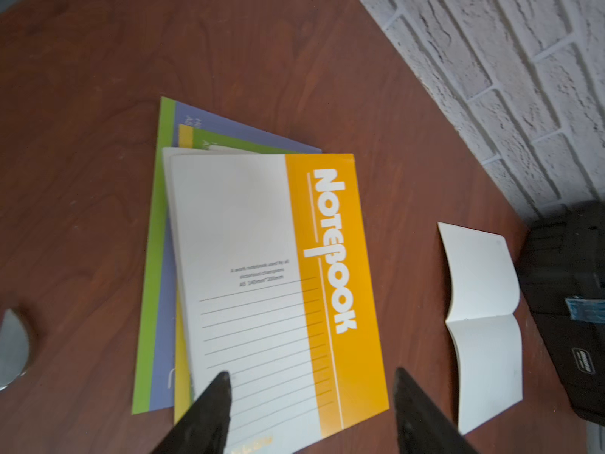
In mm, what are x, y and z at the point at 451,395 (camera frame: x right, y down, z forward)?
(203, 214, 329)

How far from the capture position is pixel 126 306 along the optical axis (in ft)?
0.579

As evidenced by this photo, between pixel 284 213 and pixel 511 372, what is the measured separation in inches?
19.12

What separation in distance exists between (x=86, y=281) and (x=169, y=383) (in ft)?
0.276

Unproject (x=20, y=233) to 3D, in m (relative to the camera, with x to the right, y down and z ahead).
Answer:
(-0.166, 0.004, 0.159)

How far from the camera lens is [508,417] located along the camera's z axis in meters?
0.389

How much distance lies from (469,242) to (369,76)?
0.286 meters

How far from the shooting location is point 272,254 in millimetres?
198

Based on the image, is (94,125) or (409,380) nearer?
(409,380)

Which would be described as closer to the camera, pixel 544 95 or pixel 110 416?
pixel 110 416

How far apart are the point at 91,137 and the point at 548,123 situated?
2.004ft

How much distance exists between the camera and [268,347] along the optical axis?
18.7 centimetres

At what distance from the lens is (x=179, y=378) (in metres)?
0.182

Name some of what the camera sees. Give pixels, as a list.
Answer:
- orange-handled wrench (12, 353)

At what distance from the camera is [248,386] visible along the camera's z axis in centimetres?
17.9

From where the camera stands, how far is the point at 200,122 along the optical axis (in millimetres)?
219

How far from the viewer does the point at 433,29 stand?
37.7cm

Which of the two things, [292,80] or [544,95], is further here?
[544,95]
